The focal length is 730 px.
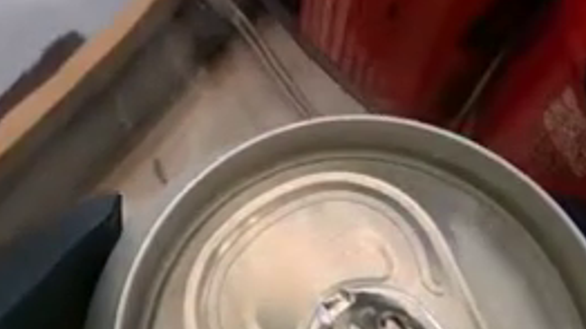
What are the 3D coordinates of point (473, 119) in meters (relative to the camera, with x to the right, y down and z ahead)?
(0.033, -0.009, 0.136)

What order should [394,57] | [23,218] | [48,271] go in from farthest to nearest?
[23,218] → [394,57] → [48,271]

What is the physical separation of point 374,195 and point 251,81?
0.137 metres

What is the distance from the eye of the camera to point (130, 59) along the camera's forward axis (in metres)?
0.212

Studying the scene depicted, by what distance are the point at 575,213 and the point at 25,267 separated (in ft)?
0.230

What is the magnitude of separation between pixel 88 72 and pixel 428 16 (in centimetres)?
11.7

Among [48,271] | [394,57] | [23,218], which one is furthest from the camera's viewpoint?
[23,218]

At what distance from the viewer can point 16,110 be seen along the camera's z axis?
0.201 m

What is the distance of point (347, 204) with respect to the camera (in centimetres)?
8.2

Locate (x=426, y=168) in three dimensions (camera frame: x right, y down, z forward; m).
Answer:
(0.015, 0.000, 0.085)

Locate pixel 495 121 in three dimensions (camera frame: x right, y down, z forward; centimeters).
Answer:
(3.4, -0.8, 12.7)

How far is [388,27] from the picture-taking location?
12.5cm

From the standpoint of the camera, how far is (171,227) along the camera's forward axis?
0.079 metres

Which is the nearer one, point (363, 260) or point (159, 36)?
point (363, 260)

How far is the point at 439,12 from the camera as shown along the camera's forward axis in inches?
4.63

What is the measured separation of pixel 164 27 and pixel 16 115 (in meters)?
0.051

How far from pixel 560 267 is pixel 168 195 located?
0.146ft

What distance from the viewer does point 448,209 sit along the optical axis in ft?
0.277

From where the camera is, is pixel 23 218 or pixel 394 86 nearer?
pixel 394 86

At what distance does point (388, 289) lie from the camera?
77 mm

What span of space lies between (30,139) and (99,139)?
0.020 m

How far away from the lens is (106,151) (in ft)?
0.687

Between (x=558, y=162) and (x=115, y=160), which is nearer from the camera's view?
(x=558, y=162)
